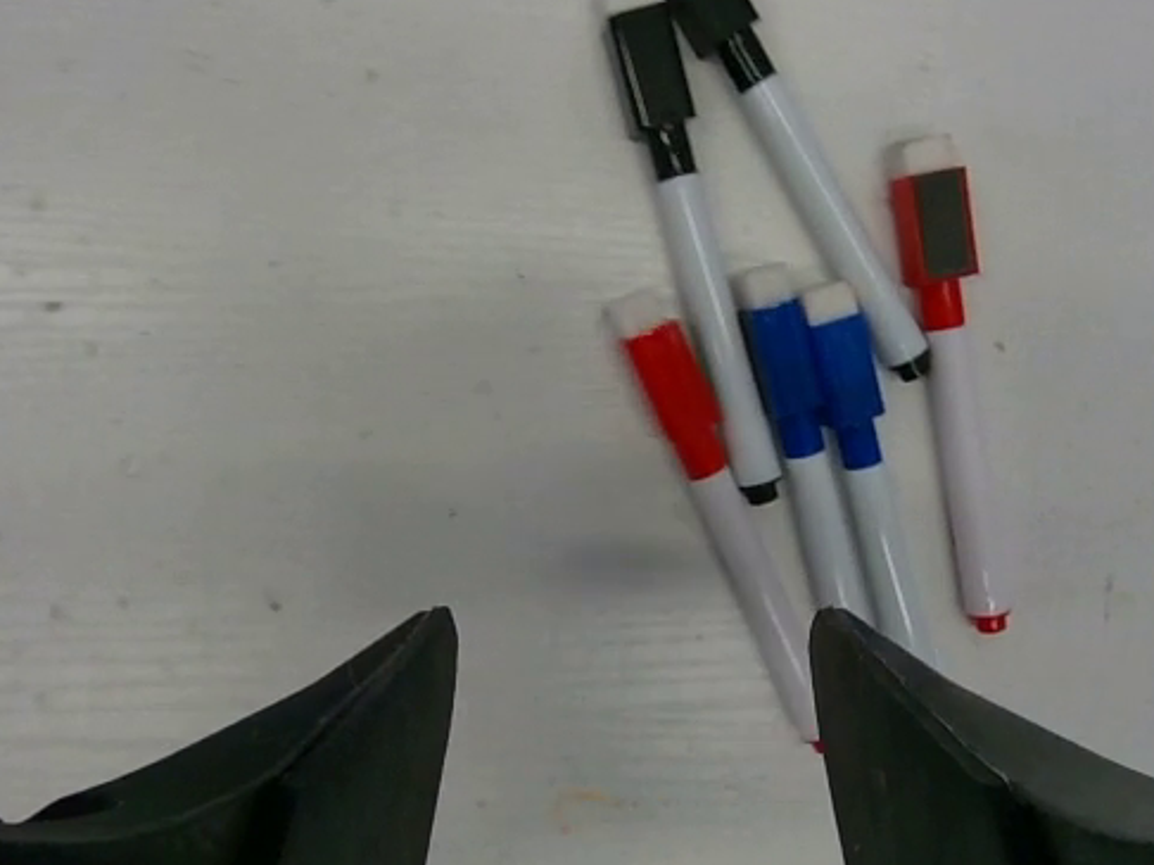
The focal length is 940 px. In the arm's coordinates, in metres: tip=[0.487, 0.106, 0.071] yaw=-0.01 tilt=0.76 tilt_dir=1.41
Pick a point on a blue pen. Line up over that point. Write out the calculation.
Blue pen: at (839, 326)
Going straight down, the gripper lands at: (596, 520)
Error right in the image ~ 0.052 m
Error up in the image ~ 0.043 m
Image right, in the arm's axes = (cos(yaw), sin(yaw)) = (cos(-0.01), sin(-0.01)) = (1.000, -0.010)
Image up, in the arm's axes = (-sin(yaw), cos(yaw)) = (0.010, 1.000)
Move = error right * image right + error up * image up = 0.052 * (1.000, -0.010) + 0.043 * (0.010, 1.000) = (0.052, 0.042) m
Goal = tip + move = (0.487, 0.106) + (0.052, 0.042) = (0.539, 0.148) m
Length of the move = sqrt(0.052**2 + 0.042**2) = 0.067 m
Lined up before the move (within 0.02 m)? 0.067 >= 0.02, so no
